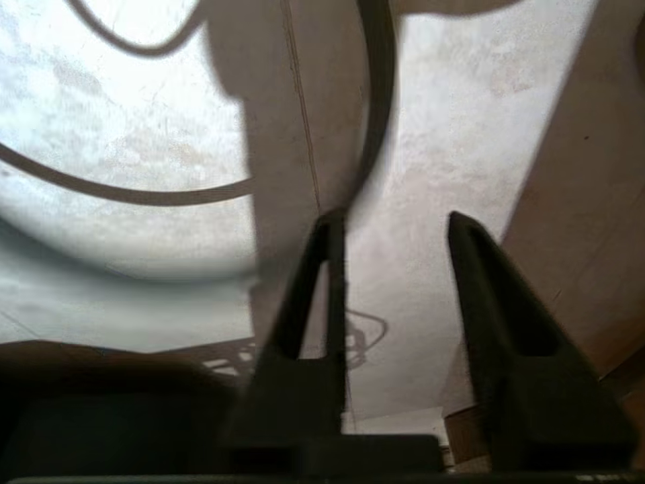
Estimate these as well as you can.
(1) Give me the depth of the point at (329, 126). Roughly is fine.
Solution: Estimated at 28 cm.
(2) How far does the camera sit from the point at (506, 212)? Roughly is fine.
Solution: That's 38 cm.
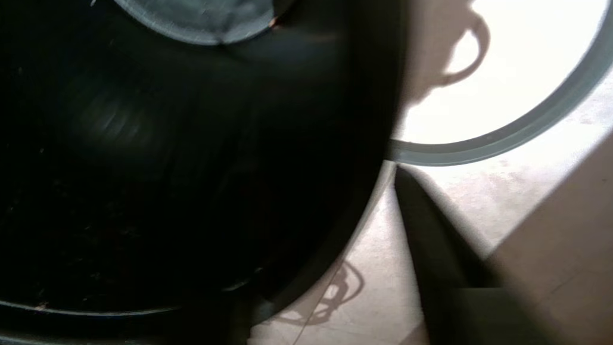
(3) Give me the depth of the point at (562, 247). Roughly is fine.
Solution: Estimated at 49 cm.
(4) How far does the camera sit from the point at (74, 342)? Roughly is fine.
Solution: That's 14 cm.
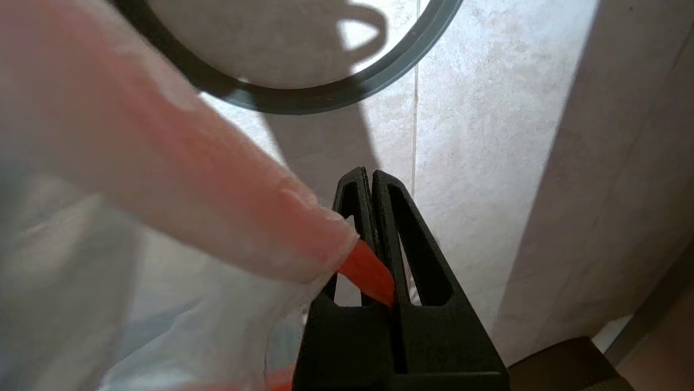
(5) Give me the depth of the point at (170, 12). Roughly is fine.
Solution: Estimated at 27 cm.
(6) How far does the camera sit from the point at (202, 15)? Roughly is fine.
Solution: That's 27 cm.
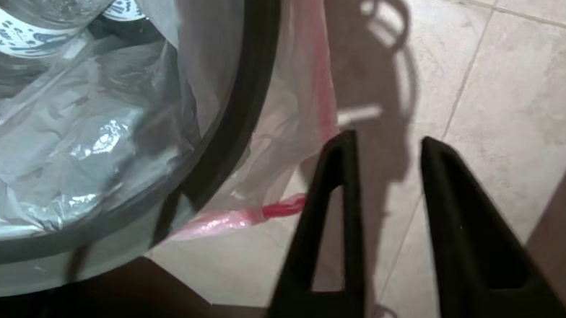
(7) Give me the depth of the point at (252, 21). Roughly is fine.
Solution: Estimated at 17 cm.
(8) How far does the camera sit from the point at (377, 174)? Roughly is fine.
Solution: That's 53 cm.
